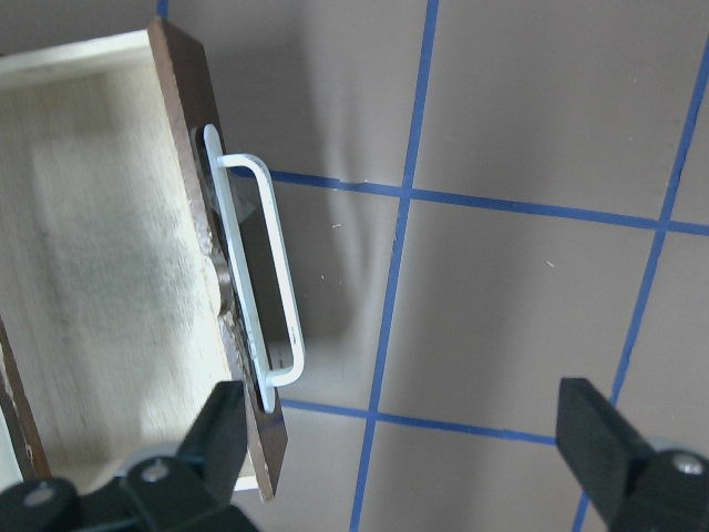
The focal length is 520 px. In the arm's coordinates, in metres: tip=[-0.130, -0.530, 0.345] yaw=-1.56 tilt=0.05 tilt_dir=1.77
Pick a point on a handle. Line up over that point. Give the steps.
Handle: pixel (285, 283)
Going straight down, the gripper lands at: (399, 228)
Gap right in the image ≈ -0.078 m
Gap up in the image ≈ -0.015 m
Image right, in the arm's axes = (cos(yaw), sin(yaw)) = (cos(-1.56), sin(-1.56)) = (0.011, -1.000)
Image up, in the arm's axes = (-sin(yaw), cos(yaw)) = (1.000, 0.011)
Move = gap right × image right + gap up × image up = -0.078 × (0.011, -1.000) + (-0.015) × (1.000, 0.011) = (-0.016, 0.078) m
New position = tip + move = (-0.130, -0.530) + (-0.016, 0.078) = (-0.146, -0.452) m
Distance to move = √((-0.016)² + 0.078²) = 0.080 m
Lined up before moving (within 0.02 m)? 0.080 ≥ 0.02, so no
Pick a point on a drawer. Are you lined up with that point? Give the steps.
Drawer: pixel (112, 277)
Going straight down, the gripper lands at: (399, 228)
Gap right in the image ≈ -0.218 m
Gap up in the image ≈ -0.018 m
Image right, in the arm's axes = (cos(yaw), sin(yaw)) = (cos(-1.56), sin(-1.56)) = (0.011, -1.000)
Image up, in the arm's axes = (-sin(yaw), cos(yaw)) = (1.000, 0.011)
Move = gap right × image right + gap up × image up = -0.218 × (0.011, -1.000) + (-0.018) × (1.000, 0.011) = (-0.020, 0.218) m
New position = tip + move = (-0.130, -0.530) + (-0.020, 0.218) = (-0.150, -0.312) m
Distance to move = √((-0.020)² + 0.218²) = 0.219 m
Lined up (within 0.02 m)? 0.219 ≥ 0.02, so no
